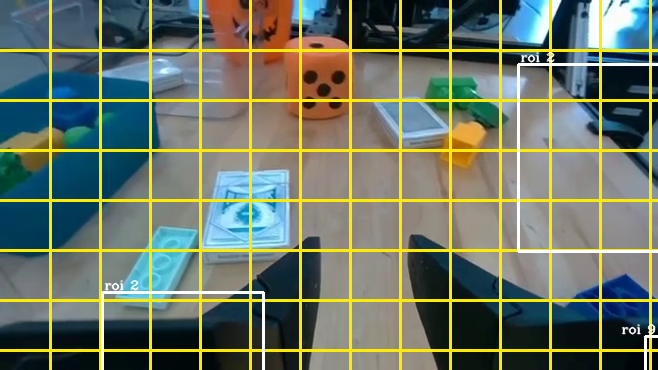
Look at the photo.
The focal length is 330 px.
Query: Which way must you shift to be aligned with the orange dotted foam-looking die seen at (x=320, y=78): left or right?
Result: left
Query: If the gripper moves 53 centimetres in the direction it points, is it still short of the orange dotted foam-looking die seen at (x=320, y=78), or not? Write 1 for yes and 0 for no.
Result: 0
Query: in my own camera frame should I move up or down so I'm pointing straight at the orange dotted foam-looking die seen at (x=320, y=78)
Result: up
